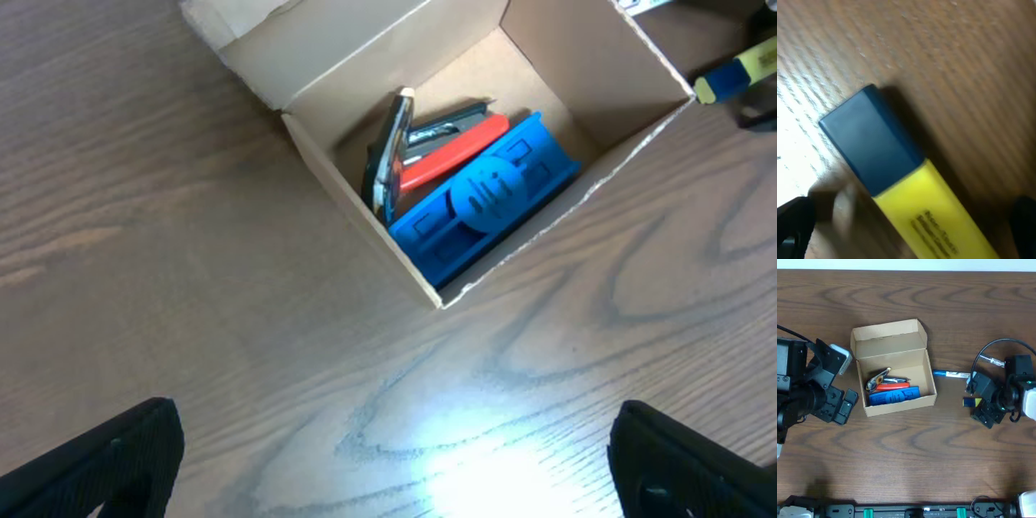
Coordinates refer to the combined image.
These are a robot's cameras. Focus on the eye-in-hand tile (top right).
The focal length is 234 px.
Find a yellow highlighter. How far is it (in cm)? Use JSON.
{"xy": [925, 209], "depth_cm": 8.1}
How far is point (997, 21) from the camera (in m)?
0.09
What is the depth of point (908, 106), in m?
0.09
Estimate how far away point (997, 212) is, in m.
0.10
